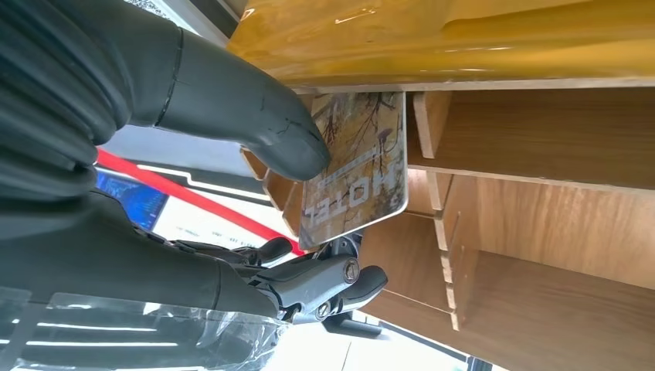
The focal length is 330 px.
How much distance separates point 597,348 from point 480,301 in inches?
2.55

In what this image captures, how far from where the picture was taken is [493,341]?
0.21 m

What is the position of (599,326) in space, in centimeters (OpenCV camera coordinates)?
(16.0, 8.0, 19.3)

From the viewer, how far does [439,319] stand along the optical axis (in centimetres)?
23.7

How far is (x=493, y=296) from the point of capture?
0.739 feet

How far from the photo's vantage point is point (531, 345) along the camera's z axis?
0.668ft

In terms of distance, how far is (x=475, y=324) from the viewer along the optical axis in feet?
0.73

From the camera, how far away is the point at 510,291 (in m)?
0.22

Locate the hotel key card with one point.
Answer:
(357, 165)

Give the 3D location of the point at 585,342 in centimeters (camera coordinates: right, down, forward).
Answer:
(15.1, 9.0, 19.2)

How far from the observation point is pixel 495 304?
22.3 centimetres

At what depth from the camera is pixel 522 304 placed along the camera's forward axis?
0.22 m
